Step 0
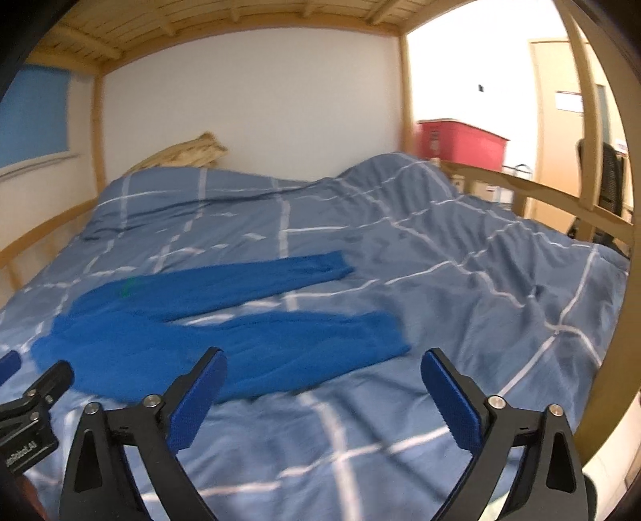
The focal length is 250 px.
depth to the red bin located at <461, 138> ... 0.949 metres
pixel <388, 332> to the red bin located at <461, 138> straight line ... 1.170 metres
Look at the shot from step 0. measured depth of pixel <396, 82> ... 1.074 metres
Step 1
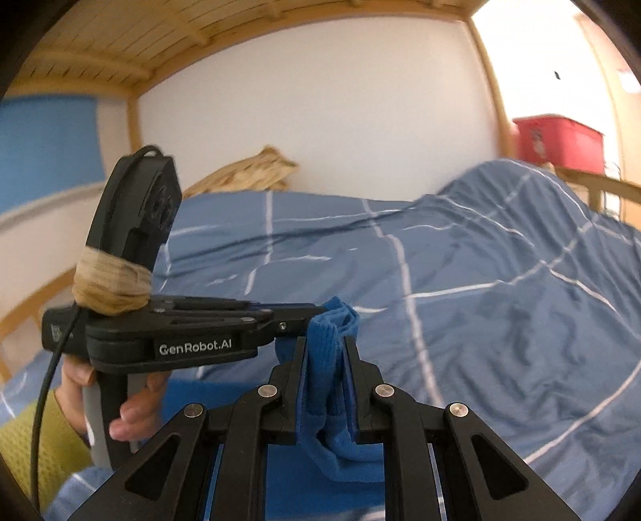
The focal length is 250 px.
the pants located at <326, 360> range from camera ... 0.106 metres
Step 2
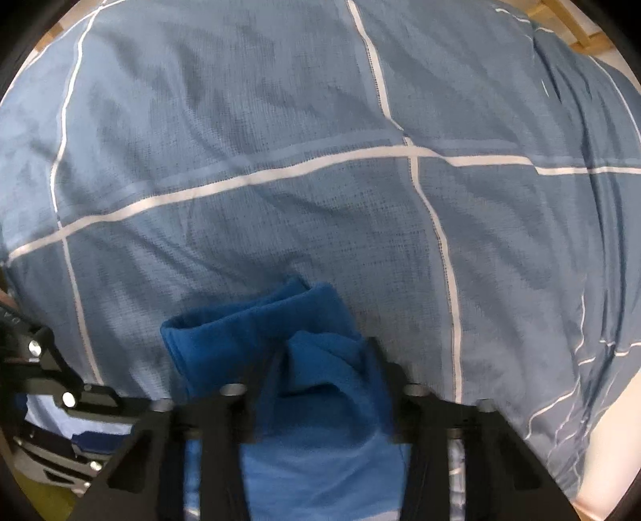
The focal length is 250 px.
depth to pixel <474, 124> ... 0.149 metres
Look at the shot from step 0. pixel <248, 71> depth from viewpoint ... 0.916 metres
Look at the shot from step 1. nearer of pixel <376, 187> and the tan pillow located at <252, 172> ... the tan pillow located at <252, 172>
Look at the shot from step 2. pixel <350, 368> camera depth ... 0.102 metres
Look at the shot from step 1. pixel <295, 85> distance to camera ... 0.836 metres
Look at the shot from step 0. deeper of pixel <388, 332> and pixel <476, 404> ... pixel <388, 332>
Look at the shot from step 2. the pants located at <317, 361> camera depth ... 0.102 metres
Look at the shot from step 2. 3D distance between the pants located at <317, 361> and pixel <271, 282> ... 0.065 metres
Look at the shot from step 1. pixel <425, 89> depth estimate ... 0.797 metres
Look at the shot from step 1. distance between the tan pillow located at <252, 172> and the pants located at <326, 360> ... 0.748 metres
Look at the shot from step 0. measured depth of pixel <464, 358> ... 0.214 metres
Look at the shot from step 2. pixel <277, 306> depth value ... 0.118 metres
